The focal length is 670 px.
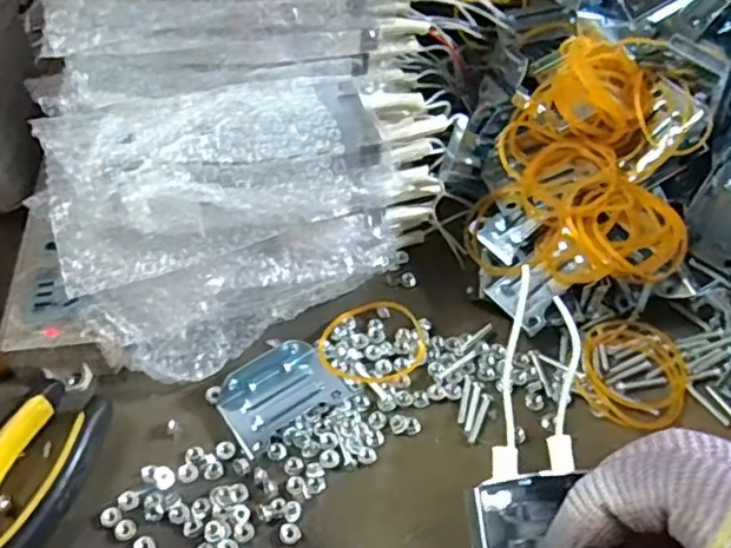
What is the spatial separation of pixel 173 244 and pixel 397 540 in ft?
0.548

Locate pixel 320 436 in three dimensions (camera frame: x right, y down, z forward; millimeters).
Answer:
(-22, 79, 326)

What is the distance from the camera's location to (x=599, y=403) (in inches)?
13.15

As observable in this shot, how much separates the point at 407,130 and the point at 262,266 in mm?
99

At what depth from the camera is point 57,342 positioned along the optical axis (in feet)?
1.063

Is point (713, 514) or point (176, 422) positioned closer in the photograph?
point (713, 514)

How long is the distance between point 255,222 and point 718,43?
0.275m

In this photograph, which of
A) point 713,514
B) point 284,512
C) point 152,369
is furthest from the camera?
point 152,369

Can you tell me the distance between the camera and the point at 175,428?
0.328m

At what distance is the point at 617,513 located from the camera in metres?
0.188

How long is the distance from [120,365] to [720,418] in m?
0.305

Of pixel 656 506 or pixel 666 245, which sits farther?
pixel 666 245

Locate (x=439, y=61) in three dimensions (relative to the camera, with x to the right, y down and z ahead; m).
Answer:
(0.045, -0.131, 0.416)

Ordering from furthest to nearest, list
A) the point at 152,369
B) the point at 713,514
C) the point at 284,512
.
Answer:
the point at 152,369 → the point at 284,512 → the point at 713,514

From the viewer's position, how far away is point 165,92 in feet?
1.087

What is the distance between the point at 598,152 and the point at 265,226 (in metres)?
0.186

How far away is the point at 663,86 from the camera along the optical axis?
37.2 cm

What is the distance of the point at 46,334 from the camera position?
32.7cm

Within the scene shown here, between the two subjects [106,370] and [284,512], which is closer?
[284,512]

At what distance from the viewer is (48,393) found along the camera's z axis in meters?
0.326

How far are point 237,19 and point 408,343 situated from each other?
185 millimetres

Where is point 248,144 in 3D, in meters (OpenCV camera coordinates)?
(-0.052, -0.058, 0.301)

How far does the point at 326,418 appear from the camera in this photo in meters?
0.331
